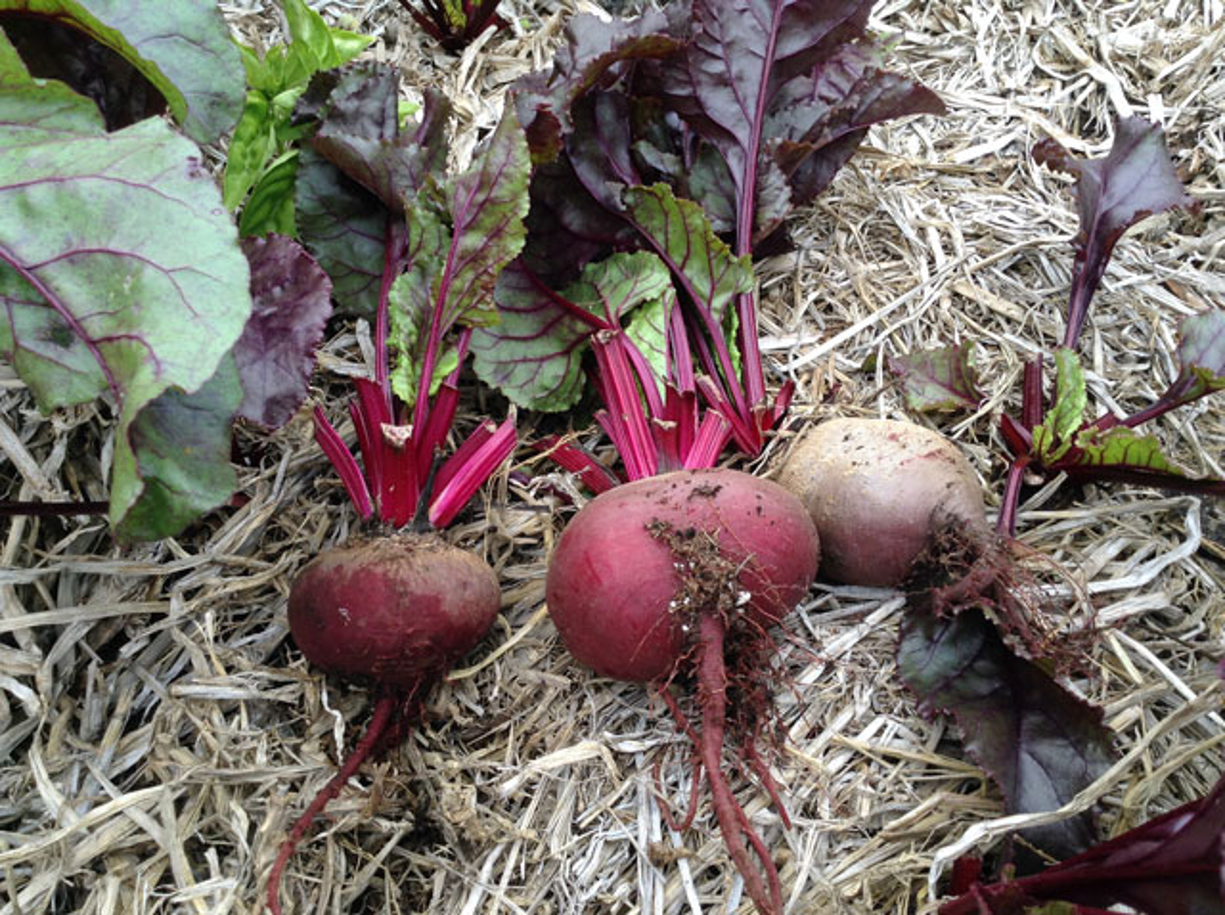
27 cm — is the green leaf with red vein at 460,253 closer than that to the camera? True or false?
False.

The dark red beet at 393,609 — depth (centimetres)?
I'd estimate 41.4 cm.

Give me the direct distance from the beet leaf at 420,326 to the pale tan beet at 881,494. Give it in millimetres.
It comes to 180 mm.

